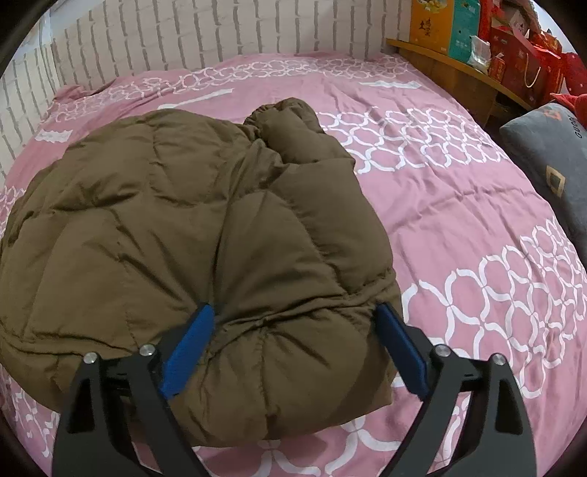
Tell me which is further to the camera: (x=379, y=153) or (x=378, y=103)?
(x=378, y=103)

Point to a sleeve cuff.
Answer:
[278, 117]

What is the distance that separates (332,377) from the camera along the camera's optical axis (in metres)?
0.089

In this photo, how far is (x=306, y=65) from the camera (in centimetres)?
63.8

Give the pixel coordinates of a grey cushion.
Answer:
(553, 161)

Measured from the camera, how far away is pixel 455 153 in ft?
1.062

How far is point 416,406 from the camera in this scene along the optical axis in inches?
4.60

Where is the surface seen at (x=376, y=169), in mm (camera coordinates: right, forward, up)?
(114, 289, 101)

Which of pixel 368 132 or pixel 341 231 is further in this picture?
pixel 368 132

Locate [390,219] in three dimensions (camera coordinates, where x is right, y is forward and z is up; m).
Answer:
(0.106, 0.232, 0.024)

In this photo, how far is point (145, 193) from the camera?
4.84 inches

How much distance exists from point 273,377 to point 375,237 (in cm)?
8.9

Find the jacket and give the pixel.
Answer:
[176, 219]

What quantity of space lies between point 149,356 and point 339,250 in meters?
0.099

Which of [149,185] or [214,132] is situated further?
[214,132]

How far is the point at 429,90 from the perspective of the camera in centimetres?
52.3

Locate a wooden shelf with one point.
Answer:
(451, 69)

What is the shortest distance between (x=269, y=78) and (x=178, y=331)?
2.338 feet

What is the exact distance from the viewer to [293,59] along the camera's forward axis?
683mm

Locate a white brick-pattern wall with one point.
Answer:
[183,33]

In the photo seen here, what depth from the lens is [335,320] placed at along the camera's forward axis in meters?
0.101

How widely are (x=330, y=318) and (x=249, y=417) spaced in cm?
6.3
